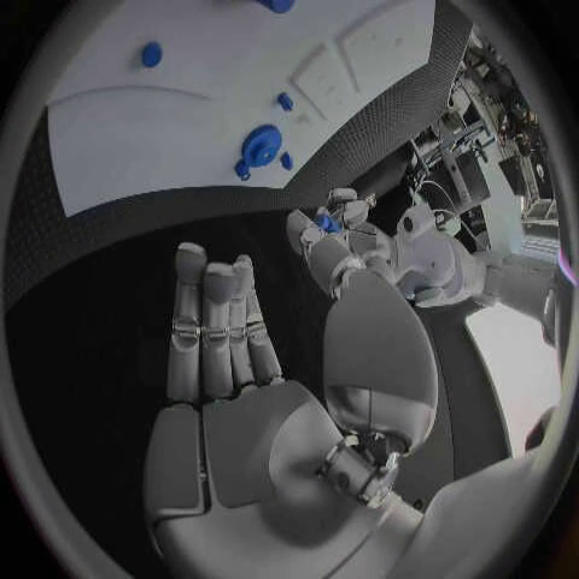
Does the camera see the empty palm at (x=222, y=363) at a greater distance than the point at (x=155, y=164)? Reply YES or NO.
NO
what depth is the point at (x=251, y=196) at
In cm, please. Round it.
33 cm
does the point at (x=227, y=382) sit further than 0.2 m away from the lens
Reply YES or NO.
NO
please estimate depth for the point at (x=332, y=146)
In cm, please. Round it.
30 cm
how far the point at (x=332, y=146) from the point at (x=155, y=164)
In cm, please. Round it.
33 cm
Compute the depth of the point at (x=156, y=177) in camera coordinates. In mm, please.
137 mm
